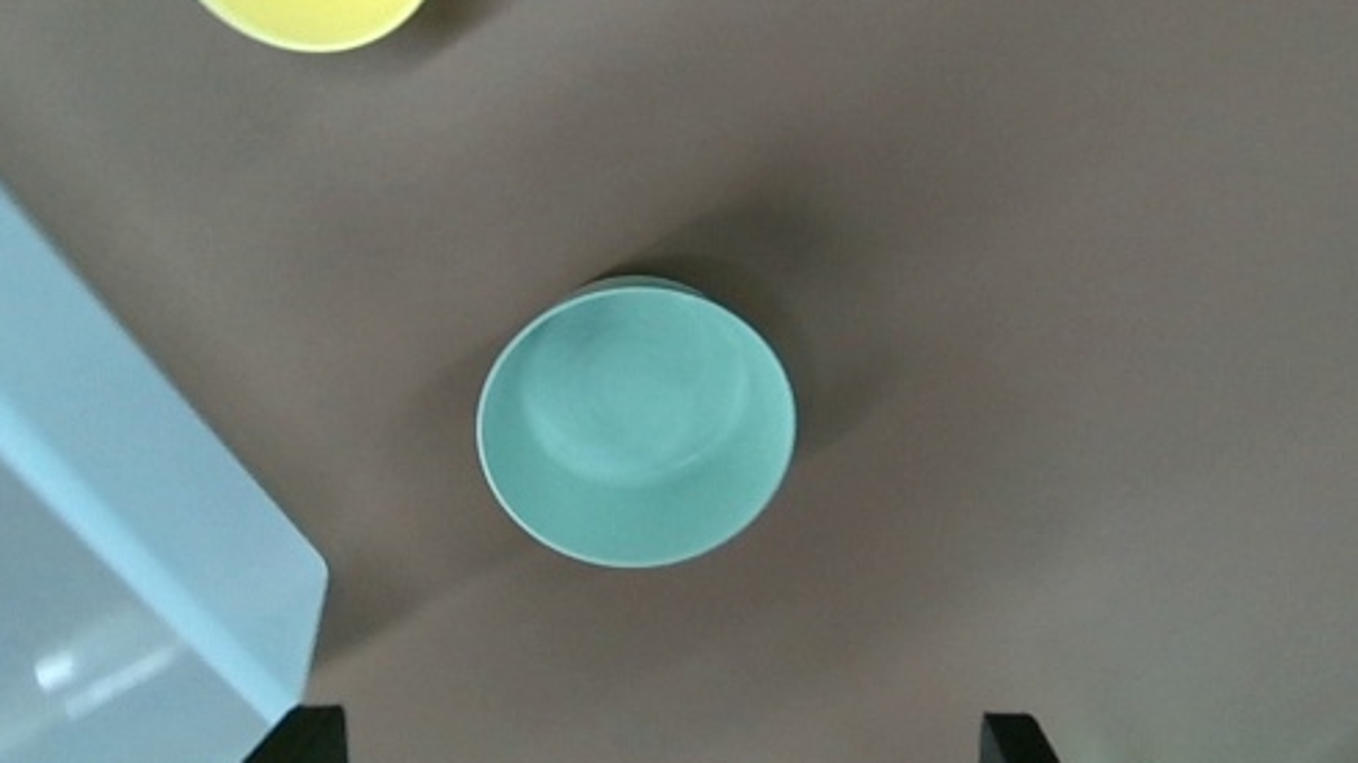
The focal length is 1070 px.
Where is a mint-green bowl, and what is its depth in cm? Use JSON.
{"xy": [637, 411], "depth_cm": 45.6}
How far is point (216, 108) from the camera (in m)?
0.39
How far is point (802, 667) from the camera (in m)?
0.52
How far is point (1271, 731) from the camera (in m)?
0.57
